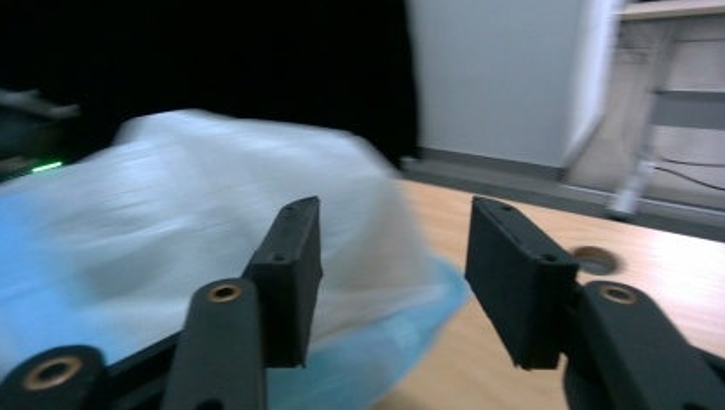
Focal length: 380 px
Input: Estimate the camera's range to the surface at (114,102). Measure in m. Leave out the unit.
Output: 1.05
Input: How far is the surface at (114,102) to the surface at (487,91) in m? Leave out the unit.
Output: 1.46
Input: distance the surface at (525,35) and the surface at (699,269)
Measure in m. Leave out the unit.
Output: 1.43
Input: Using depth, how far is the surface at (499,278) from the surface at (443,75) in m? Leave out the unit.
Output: 1.87
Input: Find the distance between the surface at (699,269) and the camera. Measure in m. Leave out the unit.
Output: 0.37
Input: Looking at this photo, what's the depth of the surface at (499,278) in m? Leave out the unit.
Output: 0.08
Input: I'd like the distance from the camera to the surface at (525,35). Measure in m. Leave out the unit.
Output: 1.54
